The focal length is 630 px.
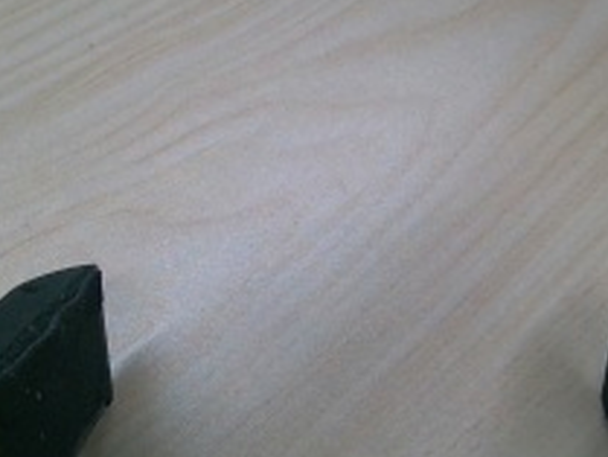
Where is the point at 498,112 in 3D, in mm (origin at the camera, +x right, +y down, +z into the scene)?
(43, -25, 141)

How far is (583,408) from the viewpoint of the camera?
10.9 centimetres

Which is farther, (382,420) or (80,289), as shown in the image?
(382,420)

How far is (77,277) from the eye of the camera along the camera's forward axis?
0.085 metres

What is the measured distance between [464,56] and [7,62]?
104 mm

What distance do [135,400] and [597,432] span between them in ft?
0.265

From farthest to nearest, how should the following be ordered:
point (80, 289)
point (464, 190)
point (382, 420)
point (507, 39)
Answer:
point (507, 39) → point (464, 190) → point (382, 420) → point (80, 289)

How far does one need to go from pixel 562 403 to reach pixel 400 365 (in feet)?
0.097

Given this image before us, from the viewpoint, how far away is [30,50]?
14.7 cm

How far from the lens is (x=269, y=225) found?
12.6 cm

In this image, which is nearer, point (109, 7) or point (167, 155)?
point (167, 155)

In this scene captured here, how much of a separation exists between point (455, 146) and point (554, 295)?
0.124 feet

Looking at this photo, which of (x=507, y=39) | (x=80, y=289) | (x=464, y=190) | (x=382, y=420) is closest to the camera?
(x=80, y=289)

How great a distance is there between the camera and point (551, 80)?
147 millimetres

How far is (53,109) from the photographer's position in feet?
0.456

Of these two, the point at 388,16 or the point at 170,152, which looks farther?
the point at 388,16

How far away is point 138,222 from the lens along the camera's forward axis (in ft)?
0.412

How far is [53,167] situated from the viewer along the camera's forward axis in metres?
0.132

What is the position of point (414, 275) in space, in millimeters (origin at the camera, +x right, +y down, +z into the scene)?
(21, 9, 121)

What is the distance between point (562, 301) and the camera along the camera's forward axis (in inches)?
4.70

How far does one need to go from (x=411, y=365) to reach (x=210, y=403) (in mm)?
36

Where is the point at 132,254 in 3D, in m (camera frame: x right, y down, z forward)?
(-0.033, 0.005, 0.122)

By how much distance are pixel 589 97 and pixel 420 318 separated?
0.069 meters
